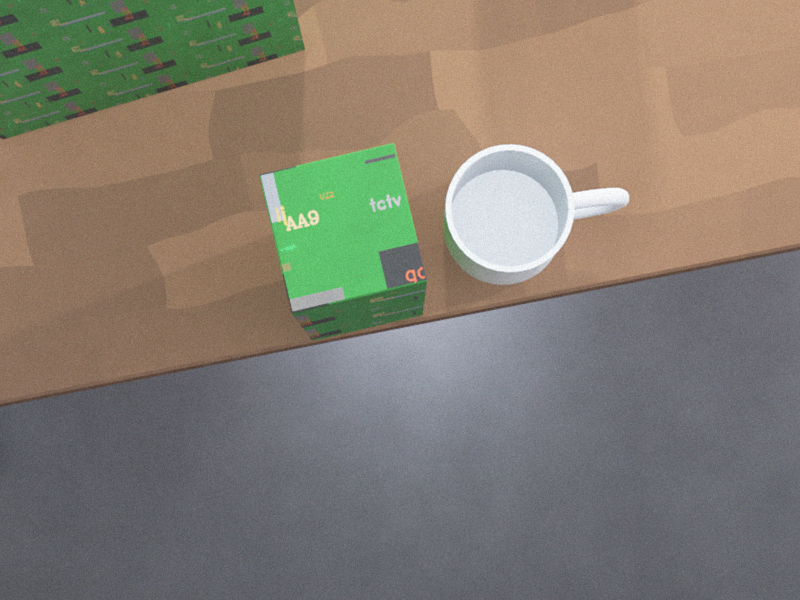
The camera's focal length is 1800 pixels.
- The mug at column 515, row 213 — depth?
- around 1111 millimetres
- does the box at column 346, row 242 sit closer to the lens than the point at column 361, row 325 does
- yes
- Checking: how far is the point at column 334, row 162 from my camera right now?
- around 904 millimetres
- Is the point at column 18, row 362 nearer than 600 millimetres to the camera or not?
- no
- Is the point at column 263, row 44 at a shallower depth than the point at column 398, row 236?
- no
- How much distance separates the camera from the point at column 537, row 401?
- around 1879 millimetres
